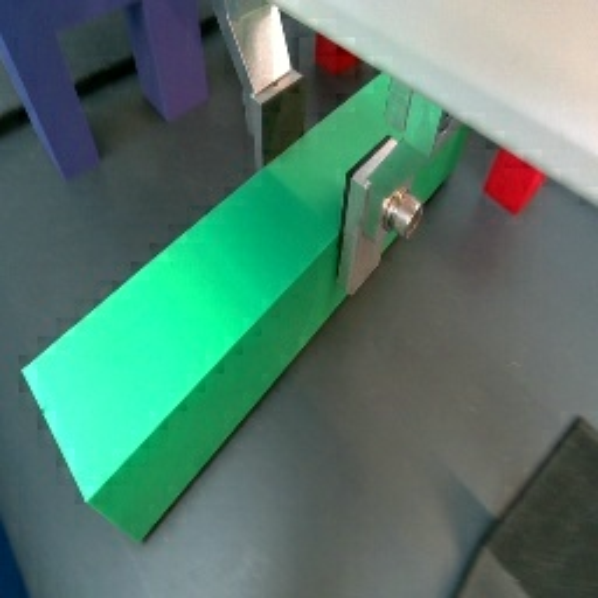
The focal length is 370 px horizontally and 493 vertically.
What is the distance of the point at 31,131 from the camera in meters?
0.21

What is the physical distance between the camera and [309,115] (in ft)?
0.75

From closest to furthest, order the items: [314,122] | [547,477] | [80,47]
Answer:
1. [547,477]
2. [314,122]
3. [80,47]

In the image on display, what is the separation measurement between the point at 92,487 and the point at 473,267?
16.7cm

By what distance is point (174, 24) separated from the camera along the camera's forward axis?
0.640 ft

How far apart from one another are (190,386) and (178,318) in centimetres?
1.9

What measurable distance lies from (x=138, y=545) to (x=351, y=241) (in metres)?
0.10

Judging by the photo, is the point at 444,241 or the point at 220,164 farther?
the point at 220,164

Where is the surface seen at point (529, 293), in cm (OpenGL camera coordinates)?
(11.0, 0.3, -16.8)

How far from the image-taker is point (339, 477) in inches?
5.03

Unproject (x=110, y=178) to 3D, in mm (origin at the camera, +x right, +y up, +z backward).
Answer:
(-98, 50, -196)

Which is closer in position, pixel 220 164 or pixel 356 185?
pixel 356 185

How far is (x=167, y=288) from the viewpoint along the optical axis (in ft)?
0.40

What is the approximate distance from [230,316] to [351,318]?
61mm

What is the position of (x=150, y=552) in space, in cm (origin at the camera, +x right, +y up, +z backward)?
(-4.5, -6.0, -11.5)

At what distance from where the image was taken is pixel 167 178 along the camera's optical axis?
0.20 m

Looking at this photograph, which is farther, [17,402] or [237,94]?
[237,94]

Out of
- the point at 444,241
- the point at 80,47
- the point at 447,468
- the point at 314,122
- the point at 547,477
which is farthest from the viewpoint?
the point at 80,47

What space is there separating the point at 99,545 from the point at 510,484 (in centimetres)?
14.0

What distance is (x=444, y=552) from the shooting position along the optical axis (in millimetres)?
118

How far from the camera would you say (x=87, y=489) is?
0.305 feet

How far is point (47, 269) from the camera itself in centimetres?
16.6
